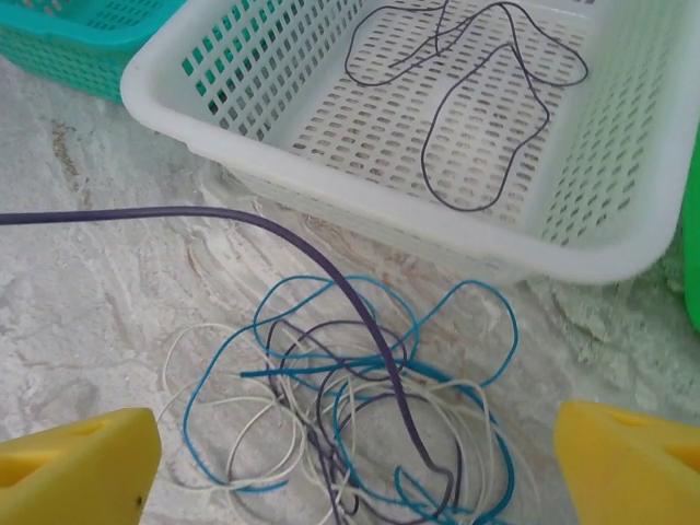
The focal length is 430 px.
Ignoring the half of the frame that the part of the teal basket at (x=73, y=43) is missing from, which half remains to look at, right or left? left
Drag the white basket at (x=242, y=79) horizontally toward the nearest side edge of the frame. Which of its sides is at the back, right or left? right
